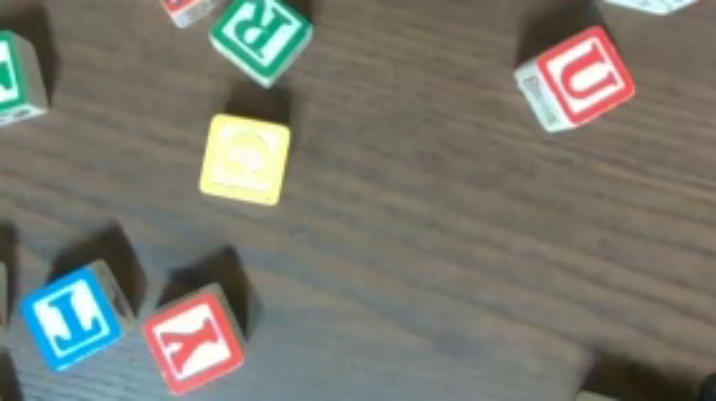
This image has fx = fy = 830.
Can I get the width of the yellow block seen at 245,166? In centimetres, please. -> Around 3.0 centimetres, I'd say.
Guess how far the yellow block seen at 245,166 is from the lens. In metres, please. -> Close to 0.314 metres.
